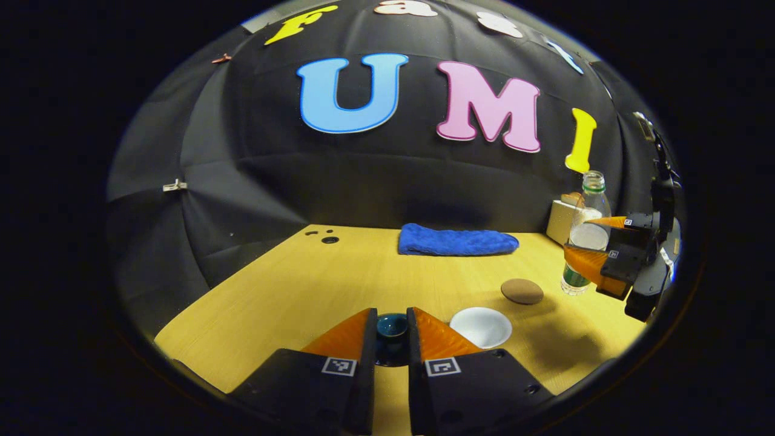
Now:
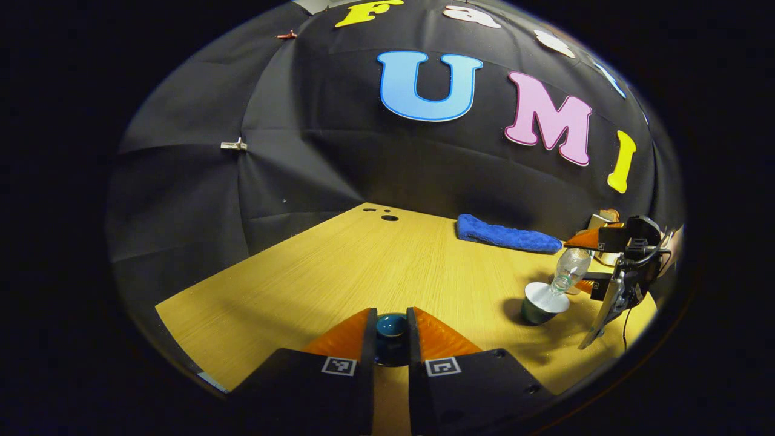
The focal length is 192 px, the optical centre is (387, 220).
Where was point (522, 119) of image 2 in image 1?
[456, 112]
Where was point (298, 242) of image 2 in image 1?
[237, 281]
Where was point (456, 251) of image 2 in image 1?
[399, 267]
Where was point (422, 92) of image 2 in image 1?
[343, 101]
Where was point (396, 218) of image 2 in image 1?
[337, 239]
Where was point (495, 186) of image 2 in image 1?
[435, 189]
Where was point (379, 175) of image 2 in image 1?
[314, 195]
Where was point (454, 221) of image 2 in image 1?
[398, 233]
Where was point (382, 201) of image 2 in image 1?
[325, 221]
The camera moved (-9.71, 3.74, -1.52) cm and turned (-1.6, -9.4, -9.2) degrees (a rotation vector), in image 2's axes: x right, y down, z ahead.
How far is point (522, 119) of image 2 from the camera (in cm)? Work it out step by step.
In image 1: (456, 112)
Lens distortion: too large to triangulate
Depth: about 41.0 cm
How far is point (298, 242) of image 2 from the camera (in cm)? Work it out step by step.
In image 1: (237, 281)
Lens distortion: too large to triangulate
Depth: about 35.6 cm
